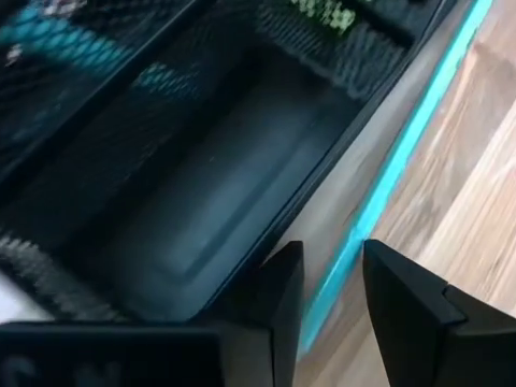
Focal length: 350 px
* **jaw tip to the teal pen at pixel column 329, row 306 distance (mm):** 15
